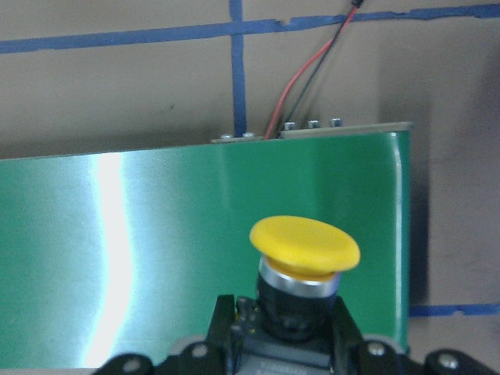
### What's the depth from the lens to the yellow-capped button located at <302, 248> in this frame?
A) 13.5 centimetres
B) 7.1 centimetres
A)

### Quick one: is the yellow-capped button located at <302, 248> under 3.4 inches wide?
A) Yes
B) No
A)

